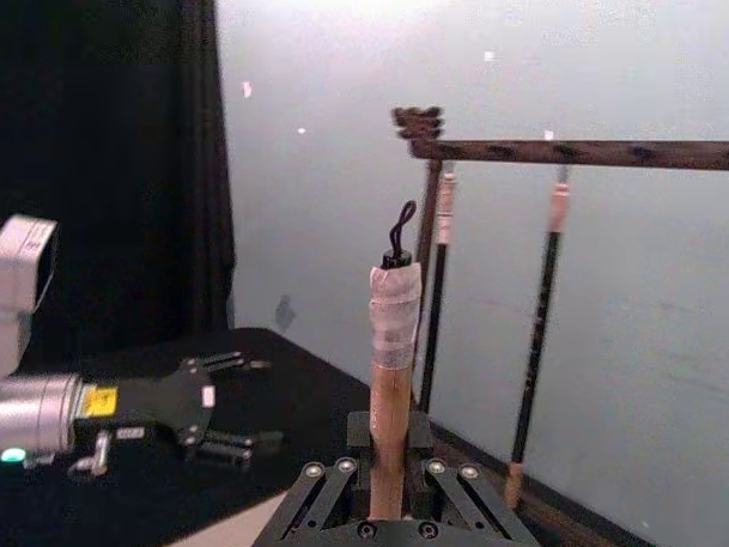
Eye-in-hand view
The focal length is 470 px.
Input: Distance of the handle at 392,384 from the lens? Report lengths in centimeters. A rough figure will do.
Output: The handle at 392,384 sits about 14 centimeters away.
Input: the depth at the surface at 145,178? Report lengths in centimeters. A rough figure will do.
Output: 91 centimeters.
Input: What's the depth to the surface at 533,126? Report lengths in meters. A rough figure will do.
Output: It's roughly 0.47 meters from the lens.
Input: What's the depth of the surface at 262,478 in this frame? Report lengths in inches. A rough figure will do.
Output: I'd say 19 inches.
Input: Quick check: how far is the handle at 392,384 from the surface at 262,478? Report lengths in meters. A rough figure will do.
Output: Somewhere around 0.40 meters.
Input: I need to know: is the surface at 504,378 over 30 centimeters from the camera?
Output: yes
